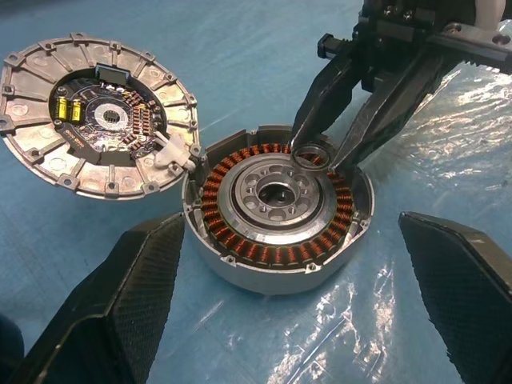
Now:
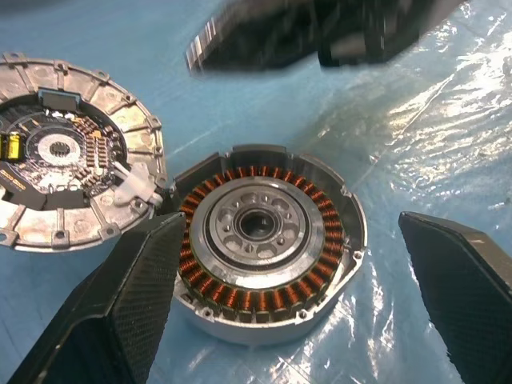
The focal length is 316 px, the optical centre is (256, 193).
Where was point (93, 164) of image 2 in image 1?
[138, 131]
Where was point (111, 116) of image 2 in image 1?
[155, 91]
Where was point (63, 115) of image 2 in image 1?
[115, 88]
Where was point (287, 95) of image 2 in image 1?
[304, 82]
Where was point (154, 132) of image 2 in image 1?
[190, 108]
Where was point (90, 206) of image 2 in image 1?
[135, 165]
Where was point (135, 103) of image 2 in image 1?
[175, 82]
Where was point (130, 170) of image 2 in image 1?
[168, 138]
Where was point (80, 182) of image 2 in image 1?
[127, 146]
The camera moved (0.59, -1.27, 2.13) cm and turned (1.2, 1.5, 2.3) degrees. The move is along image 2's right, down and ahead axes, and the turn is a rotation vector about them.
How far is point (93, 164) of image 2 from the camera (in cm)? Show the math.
In image 1: (138, 131)
Lens distortion: small
With the camera's turn undone = (138, 131) rotated by (-1.2, -1.5, -2.3) degrees = (127, 142)
Parallax in x = 127 - 93 = 34 px
Pixels from centre = 127 - 256 = -129 px
Depth = (focal length × move right - pixels from centre × move ahead) / parallax = (316 × 0.59 - (-129) × 2.13) / 34 = (186.44 - (-274.77)) / 34 = 461.21 / 34 = 13.6 cm
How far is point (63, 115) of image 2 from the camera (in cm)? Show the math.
In image 1: (115, 88)
Lens distortion: small
With the camera's turn undone = (115, 88) rotated by (-1.2, -1.5, -2.3) degrees = (102, 100)
Parallax in x = 102 - 63 = 39 px
Pixels from centre = 102 - 256 = -154 px
Depth = (focal length × move right - pixels from centre × move ahead) / parallax = (316 × 0.59 - (-154) × 2.13) / 39 = (186.44 - (-328.02)) / 39 = 514.46 / 39 = 13.2 cm
